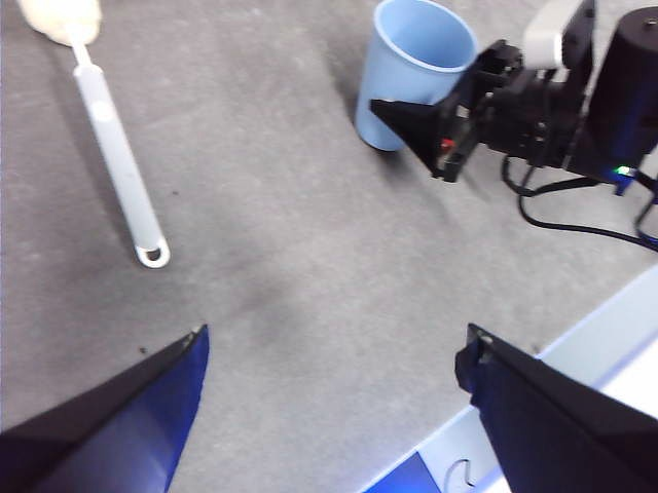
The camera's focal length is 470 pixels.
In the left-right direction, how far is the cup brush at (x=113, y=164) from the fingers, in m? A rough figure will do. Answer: About 0.16 m to the left, I think.
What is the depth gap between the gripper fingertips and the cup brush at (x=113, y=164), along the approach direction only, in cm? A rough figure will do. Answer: 22 cm along the approach axis.
